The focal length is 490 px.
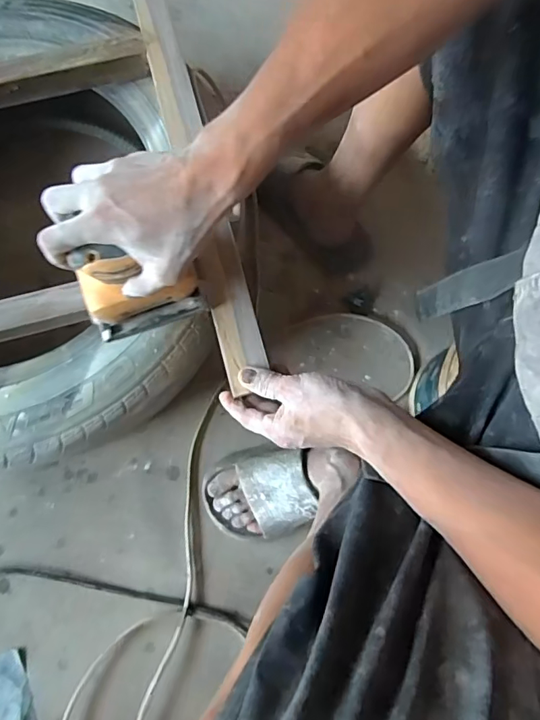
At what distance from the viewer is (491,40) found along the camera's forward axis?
0.334 meters

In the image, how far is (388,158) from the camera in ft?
1.765

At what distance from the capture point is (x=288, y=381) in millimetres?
422

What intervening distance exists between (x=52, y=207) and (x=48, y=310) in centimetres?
14.4

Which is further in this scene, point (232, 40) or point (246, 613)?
point (232, 40)

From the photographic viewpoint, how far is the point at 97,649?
25.59 inches

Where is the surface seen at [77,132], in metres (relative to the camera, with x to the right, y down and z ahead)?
(-0.304, -0.360, 0.694)

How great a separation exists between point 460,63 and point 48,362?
1.552ft

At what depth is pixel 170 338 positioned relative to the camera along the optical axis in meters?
0.505

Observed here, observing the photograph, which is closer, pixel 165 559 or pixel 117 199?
pixel 117 199

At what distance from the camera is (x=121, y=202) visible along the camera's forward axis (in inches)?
12.31

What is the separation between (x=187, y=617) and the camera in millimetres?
666

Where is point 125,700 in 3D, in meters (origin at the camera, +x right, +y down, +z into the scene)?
(-0.182, 0.405, 0.654)

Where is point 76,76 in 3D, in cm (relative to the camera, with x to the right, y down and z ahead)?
(-22.5, -33.1, 50.4)

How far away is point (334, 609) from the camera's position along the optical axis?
0.310m

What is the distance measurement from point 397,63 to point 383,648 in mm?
328

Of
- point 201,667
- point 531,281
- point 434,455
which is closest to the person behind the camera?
point 531,281

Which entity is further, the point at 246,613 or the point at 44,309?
the point at 246,613

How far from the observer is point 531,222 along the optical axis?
0.368 metres

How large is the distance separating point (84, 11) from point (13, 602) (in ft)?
2.477

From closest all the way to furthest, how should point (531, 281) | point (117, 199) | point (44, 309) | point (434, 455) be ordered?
point (531, 281) < point (117, 199) < point (434, 455) < point (44, 309)

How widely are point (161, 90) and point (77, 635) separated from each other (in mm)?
663

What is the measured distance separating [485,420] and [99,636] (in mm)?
544
